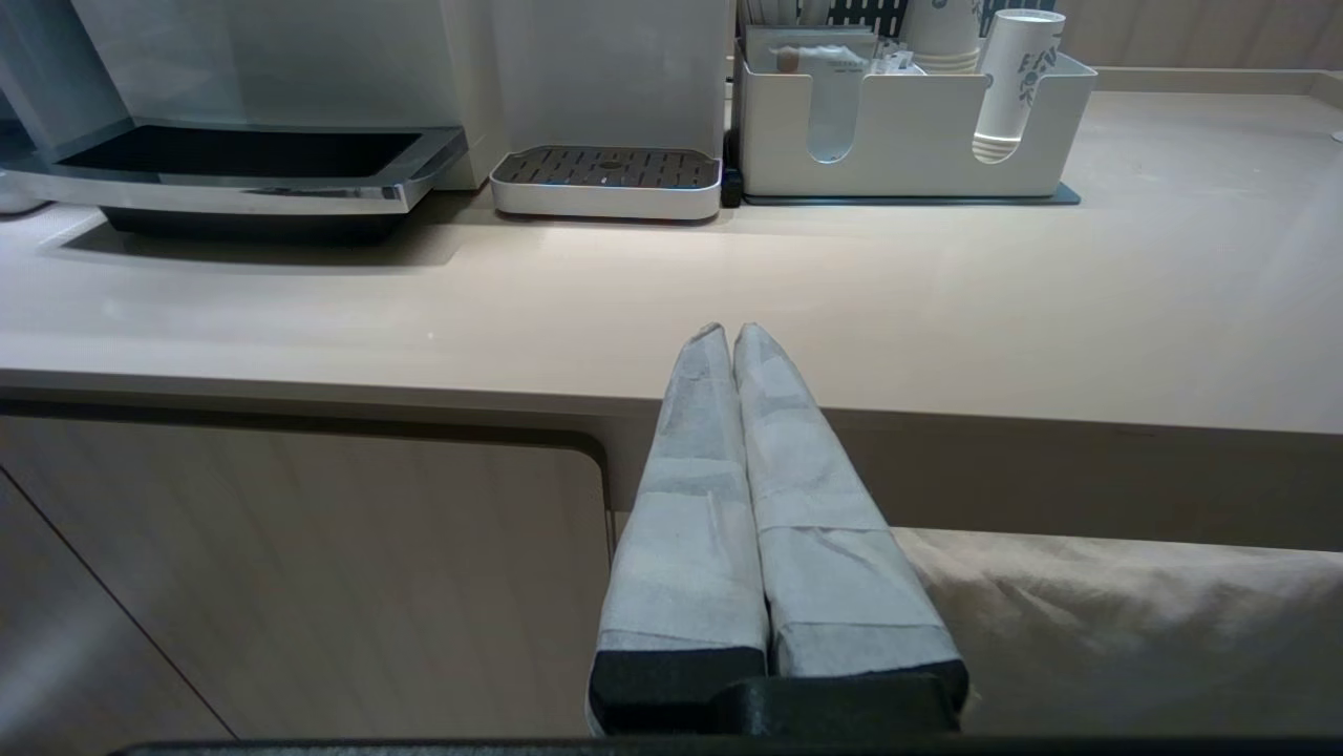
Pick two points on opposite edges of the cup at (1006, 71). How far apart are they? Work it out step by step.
Real span ≈ 4.7 cm
Endpoints: (979, 66), (1040, 78)
Span in the image = √((1040 - 979)² + (78 - 66)²) = 62 px
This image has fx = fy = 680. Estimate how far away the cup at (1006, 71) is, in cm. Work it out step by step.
Depth = focal length × real span / span in the image = 680 × 4.7 / 62 = 51.5 cm
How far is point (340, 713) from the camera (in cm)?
63.4
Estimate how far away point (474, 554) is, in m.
0.458
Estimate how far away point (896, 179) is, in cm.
56.9
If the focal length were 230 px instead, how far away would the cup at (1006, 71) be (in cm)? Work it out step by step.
Depth = focal length × real span / span in the image = 230 × 4.7 / 62 = 17.4 cm
